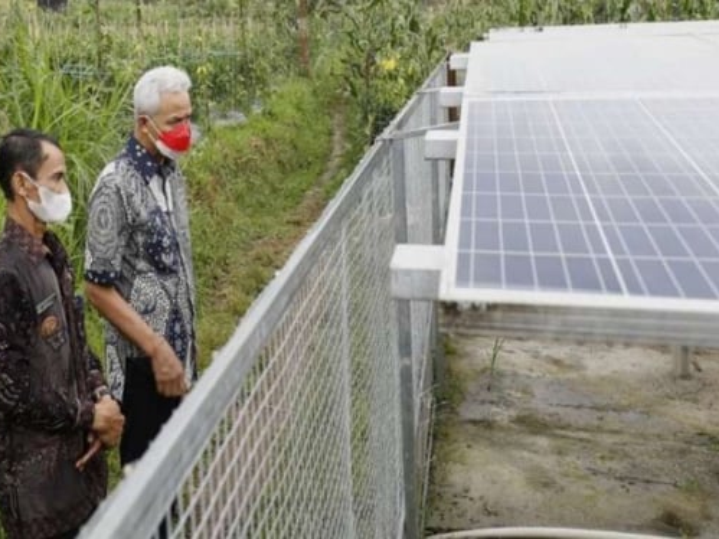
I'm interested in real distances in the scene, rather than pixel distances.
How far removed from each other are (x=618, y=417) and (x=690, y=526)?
1.01 m

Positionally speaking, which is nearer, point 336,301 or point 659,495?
point 336,301

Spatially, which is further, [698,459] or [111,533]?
[698,459]

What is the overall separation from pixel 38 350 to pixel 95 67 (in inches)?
269

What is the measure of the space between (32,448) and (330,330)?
942mm

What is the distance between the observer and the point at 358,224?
8.29ft

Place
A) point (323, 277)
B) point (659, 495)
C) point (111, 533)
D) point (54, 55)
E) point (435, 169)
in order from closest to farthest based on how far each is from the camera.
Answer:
point (111, 533), point (323, 277), point (659, 495), point (435, 169), point (54, 55)

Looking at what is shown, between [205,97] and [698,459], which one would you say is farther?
[205,97]

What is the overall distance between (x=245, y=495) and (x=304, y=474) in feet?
1.32

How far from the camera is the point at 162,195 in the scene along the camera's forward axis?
2919 mm

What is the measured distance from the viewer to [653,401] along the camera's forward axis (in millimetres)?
4863

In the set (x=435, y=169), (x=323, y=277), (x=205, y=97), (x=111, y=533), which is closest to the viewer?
(x=111, y=533)

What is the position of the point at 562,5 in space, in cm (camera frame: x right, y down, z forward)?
(291, -378, 1269)

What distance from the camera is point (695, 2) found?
42.2ft

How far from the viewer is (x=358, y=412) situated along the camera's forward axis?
102 inches

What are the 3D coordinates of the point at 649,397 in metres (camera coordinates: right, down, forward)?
(1.61, 0.71, 4.91)

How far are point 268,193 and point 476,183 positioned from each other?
7.37 metres

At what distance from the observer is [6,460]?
7.98 ft

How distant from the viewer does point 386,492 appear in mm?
2852

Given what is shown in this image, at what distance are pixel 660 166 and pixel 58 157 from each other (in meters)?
1.64

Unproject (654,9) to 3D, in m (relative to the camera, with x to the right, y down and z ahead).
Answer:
(4.05, -3.57, 12.13)

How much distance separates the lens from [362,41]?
11.9m

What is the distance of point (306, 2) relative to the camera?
54.7 ft
